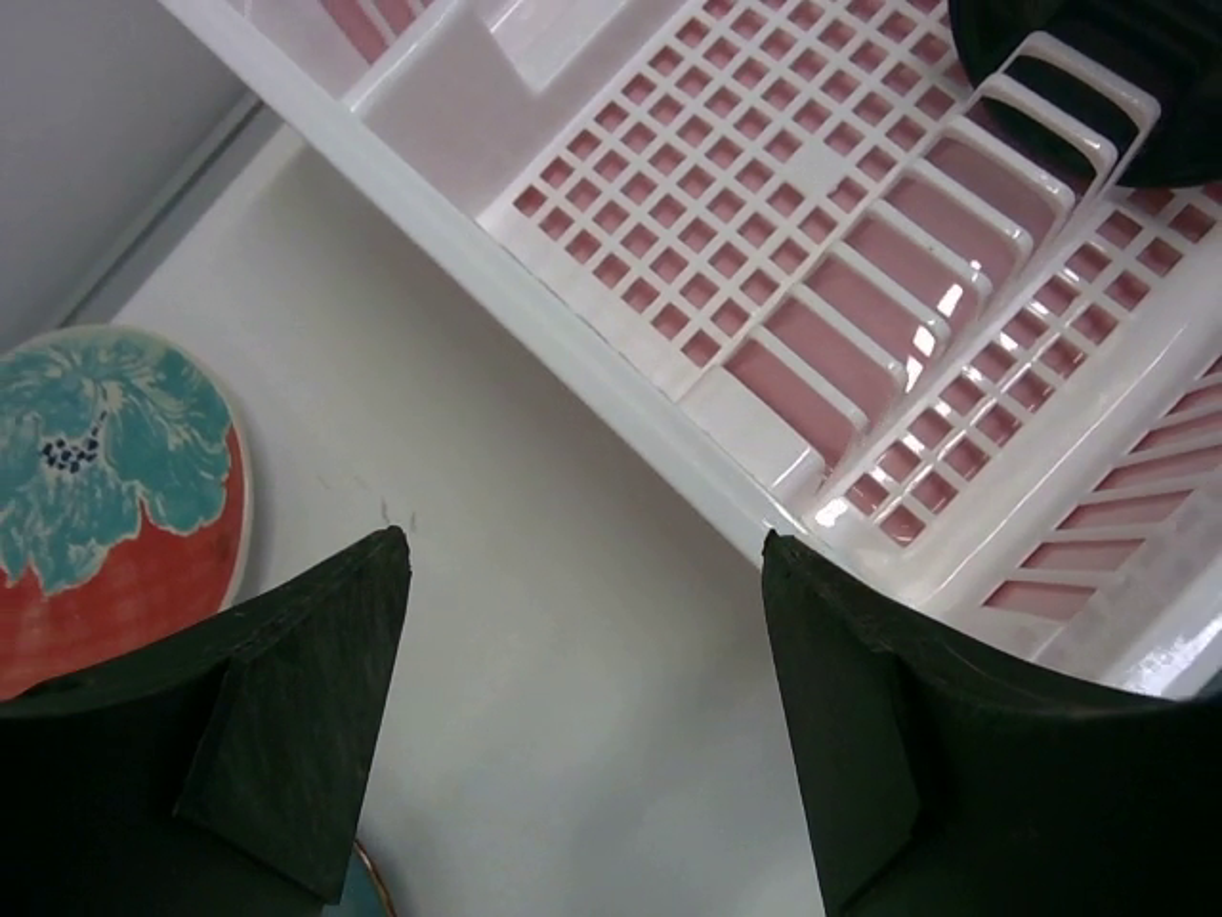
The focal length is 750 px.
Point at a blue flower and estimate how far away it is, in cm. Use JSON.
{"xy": [111, 421], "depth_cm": 41.0}
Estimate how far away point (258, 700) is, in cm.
8.6
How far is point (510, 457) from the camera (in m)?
0.372
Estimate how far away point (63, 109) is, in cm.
41.5
